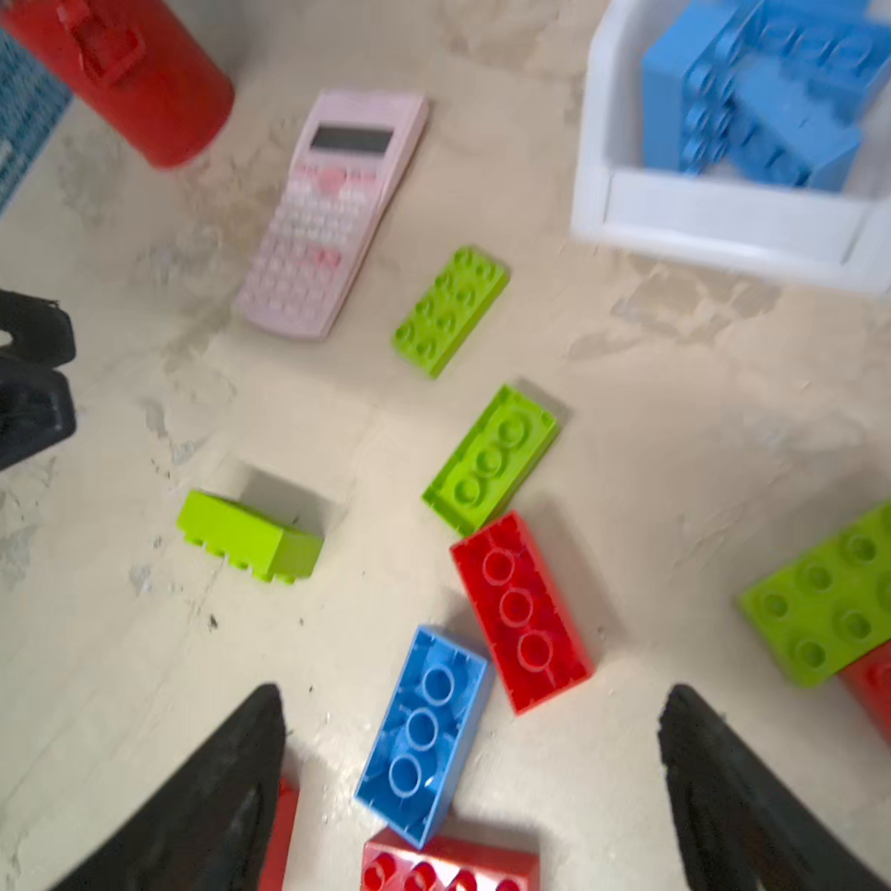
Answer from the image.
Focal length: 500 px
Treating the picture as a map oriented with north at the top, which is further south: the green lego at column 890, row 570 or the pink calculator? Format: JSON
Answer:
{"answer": "the green lego"}
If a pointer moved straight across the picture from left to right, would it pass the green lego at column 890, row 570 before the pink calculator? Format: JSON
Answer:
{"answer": "no"}
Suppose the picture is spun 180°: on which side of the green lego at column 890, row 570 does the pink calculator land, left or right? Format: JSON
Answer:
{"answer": "right"}
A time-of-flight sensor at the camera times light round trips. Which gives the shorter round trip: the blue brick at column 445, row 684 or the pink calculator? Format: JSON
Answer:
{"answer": "the blue brick"}
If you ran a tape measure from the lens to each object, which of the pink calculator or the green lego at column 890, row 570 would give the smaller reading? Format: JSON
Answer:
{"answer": "the green lego"}
